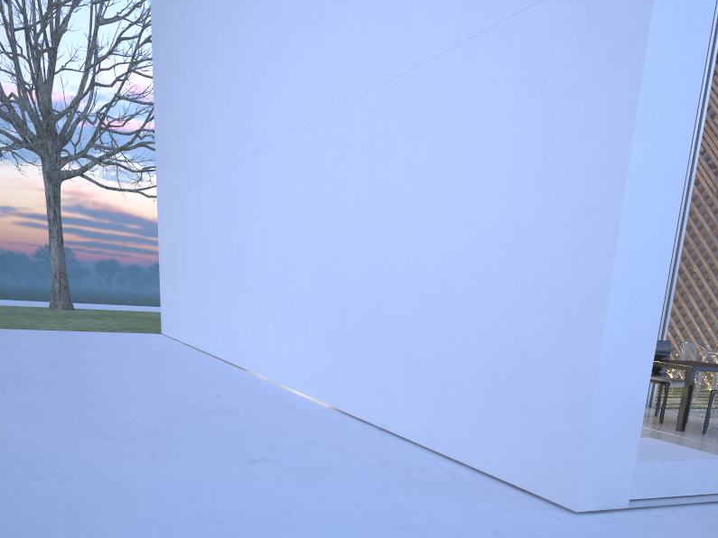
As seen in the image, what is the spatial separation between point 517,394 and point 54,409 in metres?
2.16

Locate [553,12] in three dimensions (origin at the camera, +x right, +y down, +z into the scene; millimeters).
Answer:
(543, -666, 2459)

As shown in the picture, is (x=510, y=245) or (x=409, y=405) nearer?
(x=510, y=245)

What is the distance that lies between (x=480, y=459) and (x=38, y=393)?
2.46m

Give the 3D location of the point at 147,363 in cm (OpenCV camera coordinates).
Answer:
(-157, 67, 566)

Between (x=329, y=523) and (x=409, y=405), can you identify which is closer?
(x=329, y=523)

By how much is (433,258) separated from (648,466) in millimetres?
1153

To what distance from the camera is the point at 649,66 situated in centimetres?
209

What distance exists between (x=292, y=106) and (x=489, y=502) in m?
3.00

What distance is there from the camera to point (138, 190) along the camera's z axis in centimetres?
1468

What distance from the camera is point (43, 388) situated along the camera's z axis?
405 centimetres

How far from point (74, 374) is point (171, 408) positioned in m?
1.44

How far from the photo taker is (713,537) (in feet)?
6.19

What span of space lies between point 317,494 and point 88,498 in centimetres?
64

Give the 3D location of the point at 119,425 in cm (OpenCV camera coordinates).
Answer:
(-100, 62, 308)

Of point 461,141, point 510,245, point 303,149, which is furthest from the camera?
point 303,149

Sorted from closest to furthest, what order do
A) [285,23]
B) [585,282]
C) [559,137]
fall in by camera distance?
[585,282] < [559,137] < [285,23]

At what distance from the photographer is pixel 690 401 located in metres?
3.97

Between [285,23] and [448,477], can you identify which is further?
[285,23]

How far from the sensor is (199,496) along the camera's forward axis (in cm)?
205

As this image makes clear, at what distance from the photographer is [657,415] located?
421 cm

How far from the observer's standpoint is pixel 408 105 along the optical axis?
328cm

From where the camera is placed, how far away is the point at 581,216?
2217mm
